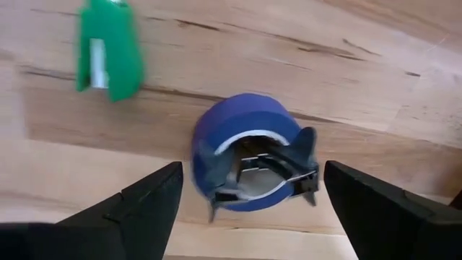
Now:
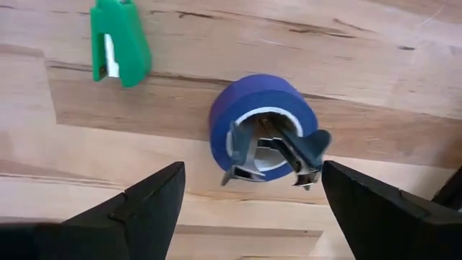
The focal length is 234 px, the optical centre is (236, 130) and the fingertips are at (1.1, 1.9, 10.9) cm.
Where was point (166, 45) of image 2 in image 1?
[161, 56]
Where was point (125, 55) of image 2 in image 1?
[116, 64]
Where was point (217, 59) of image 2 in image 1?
[216, 74]
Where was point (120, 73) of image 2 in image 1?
[109, 84]
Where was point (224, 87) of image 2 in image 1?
[213, 104]
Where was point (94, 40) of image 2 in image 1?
[84, 45]
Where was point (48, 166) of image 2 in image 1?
[17, 188]
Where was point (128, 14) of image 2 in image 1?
[124, 19]
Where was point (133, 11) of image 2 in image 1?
[129, 16]
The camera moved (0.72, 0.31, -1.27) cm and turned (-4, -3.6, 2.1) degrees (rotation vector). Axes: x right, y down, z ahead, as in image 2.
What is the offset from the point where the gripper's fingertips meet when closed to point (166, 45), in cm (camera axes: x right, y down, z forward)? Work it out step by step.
Same point in image 1: (161, 56)
Lens distortion: small
Without the rotation = (161, 56) rotated by (4, 3.6, -2.1) degrees = (172, 42)
Shift in x = 172 - 166 = 6 px, too small to triangulate
Depth: about 12.4 cm
Right of the camera = (x - centre x) * depth / focal length = (166 - 236) * 12.4 / 234 = -3.7 cm
Down from the camera = (y - centre y) * depth / focal length = (45 - 130) * 12.4 / 234 = -4.5 cm
Offset = (right, down, depth) - fingertips = (-3.7, -4.5, 12.4) - (1.1, 1.9, 10.9) = (-4.8, -6.4, 1.5) cm
Would closing now pinch that exact spot? no
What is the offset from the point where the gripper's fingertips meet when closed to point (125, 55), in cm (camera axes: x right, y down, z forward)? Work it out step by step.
Same point in image 1: (116, 64)
Lens distortion: small
Without the rotation = (116, 64) rotated by (4, 3.6, -2.1) degrees = (129, 52)
Shift in x = 129 - 125 = 4 px, too small to triangulate
Depth: about 10.9 cm
Right of the camera = (x - centre x) * depth / focal length = (125 - 236) * 10.9 / 234 = -5.2 cm
Down from the camera = (y - centre y) * depth / focal length = (55 - 130) * 10.9 / 234 = -3.5 cm
Offset = (right, down, depth) - fingertips = (-5.2, -3.5, 10.9) - (1.1, 1.9, 10.9) = (-6.3, -5.4, 0.0) cm
Would closing now pinch that exact spot? no
